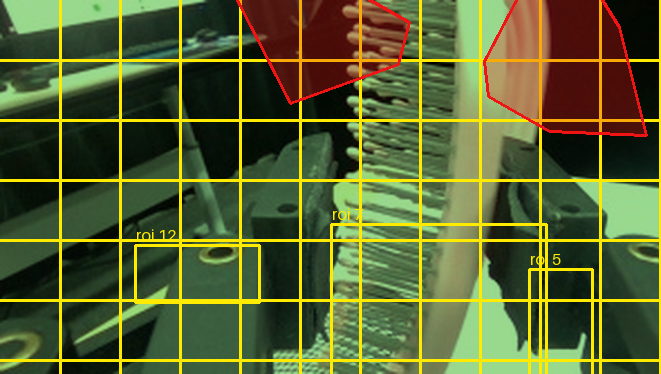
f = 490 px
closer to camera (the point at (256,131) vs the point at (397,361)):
the point at (397,361)
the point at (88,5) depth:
1.5 metres
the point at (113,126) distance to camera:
1.7 metres
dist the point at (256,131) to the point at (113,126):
0.7 metres
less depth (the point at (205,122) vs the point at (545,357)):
the point at (545,357)
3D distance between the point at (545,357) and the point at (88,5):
1.6 metres
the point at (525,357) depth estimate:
0.3 metres
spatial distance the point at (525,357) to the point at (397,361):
0.2 metres
